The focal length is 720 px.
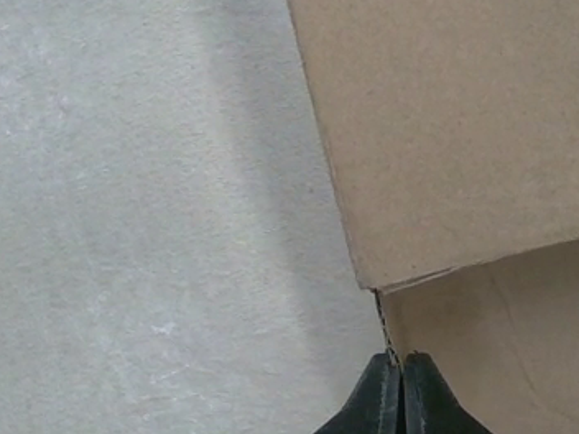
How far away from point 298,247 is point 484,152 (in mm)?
77

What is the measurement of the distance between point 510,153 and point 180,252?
0.325 ft

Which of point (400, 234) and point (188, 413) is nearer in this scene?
point (400, 234)

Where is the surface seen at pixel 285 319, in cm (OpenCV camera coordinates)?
(0.0, 2.6, 18.6)

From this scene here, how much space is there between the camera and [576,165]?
0.116 metres

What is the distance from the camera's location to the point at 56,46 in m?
0.192

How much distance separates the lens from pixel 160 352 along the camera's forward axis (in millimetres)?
191

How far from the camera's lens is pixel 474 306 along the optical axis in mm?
178

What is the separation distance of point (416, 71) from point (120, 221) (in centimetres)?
10.0

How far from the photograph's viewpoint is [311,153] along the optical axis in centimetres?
18.4

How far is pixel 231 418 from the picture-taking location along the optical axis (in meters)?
0.189

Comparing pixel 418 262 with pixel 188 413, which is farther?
pixel 188 413

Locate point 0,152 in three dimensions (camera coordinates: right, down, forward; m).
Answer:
(-0.072, -0.016, 0.195)

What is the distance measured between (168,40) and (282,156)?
41 millimetres

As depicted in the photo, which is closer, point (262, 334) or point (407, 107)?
point (407, 107)

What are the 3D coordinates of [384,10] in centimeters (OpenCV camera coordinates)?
(1.6, -3.5, 11.9)

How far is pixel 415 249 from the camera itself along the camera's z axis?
120 millimetres

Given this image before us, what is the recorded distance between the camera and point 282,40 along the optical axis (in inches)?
7.26

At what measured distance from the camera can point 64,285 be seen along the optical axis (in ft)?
0.636

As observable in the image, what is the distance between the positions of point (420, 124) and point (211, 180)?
0.080m
